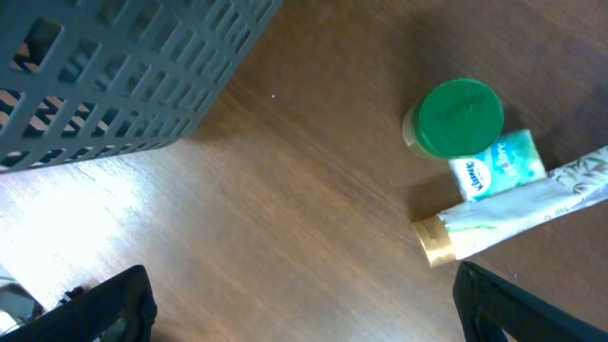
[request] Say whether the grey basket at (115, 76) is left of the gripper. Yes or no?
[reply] Yes
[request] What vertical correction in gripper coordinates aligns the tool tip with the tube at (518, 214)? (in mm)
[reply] Down by 89 millimetres
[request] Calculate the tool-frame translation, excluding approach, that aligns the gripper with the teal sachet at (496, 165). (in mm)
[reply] Right by 187 millimetres / down by 54 millimetres
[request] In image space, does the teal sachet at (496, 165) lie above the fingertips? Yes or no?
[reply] Yes
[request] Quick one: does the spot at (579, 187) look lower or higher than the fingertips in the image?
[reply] Higher
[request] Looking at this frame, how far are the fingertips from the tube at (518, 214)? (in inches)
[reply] Around 10.8 inches
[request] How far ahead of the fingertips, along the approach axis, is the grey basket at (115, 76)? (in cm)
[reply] Around 12.3 centimetres
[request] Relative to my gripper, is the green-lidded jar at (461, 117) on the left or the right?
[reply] Right
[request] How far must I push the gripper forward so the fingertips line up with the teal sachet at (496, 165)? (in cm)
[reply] Around 20.2 centimetres
